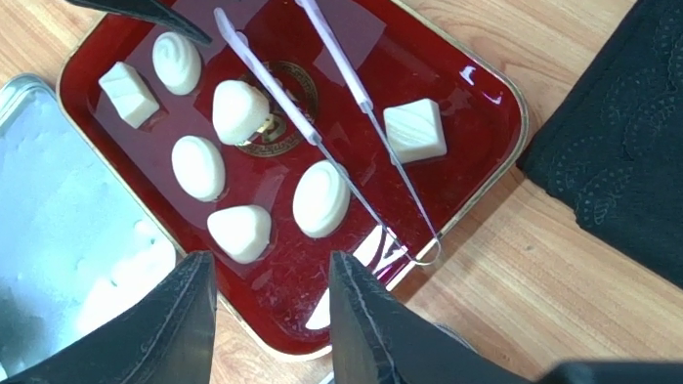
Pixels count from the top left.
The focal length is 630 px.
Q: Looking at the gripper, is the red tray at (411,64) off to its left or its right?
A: right
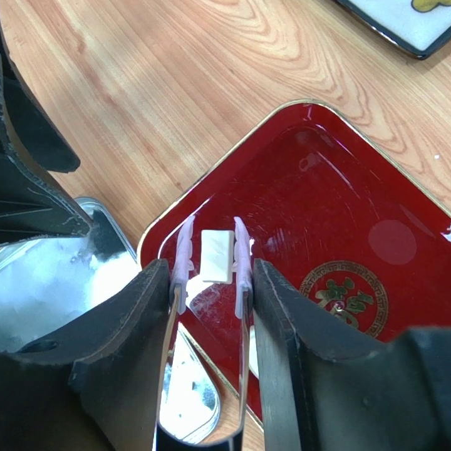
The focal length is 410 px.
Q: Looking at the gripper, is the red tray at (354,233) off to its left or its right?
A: right
